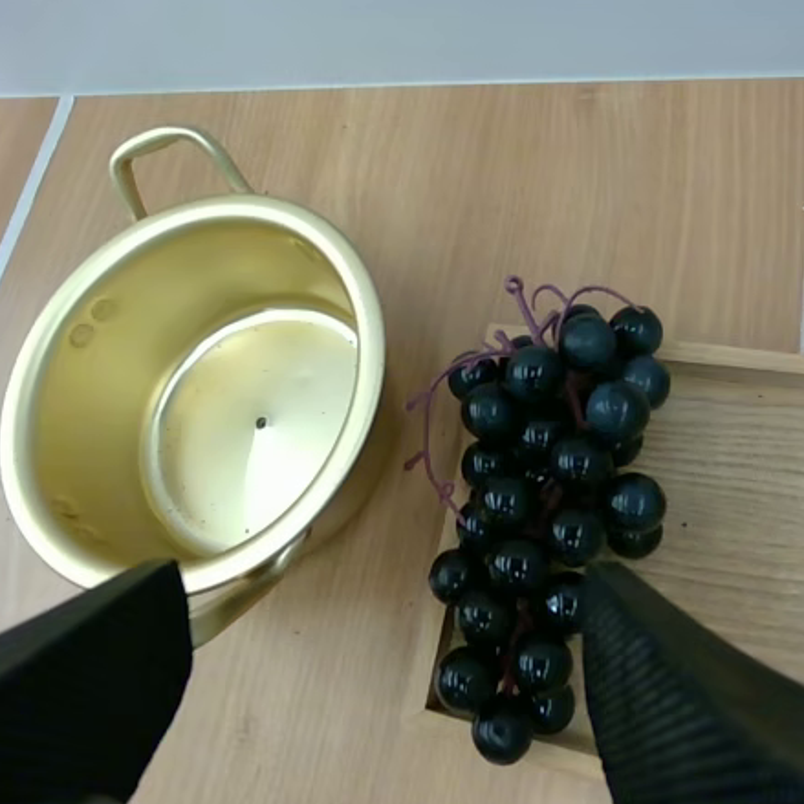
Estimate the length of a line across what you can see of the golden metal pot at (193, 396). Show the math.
Real span ≈ 16.1 cm
Edges: (44, 310), (377, 477)
Apparent span = sqrt((377 - 44)^2 + (477 - 310)^2) = 373 px
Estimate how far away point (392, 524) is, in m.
0.31
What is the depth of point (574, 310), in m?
0.27
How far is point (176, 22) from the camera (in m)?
0.38
